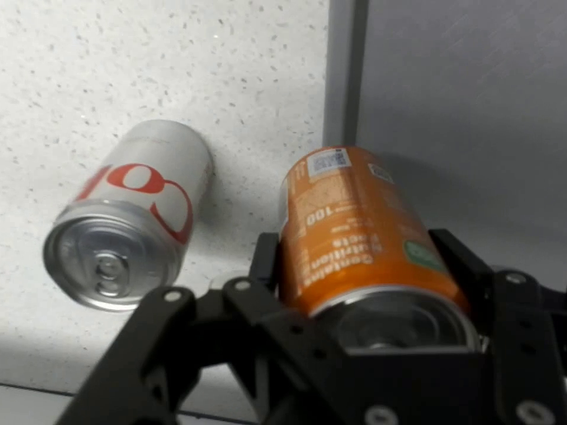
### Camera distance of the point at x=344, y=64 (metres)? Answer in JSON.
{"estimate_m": 0.224}

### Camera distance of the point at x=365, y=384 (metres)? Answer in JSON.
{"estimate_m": 0.076}

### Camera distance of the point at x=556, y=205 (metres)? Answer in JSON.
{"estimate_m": 0.276}

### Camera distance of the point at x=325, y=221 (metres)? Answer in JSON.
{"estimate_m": 0.145}

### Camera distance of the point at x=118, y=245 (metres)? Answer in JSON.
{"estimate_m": 0.175}

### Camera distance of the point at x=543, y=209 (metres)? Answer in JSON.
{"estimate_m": 0.278}

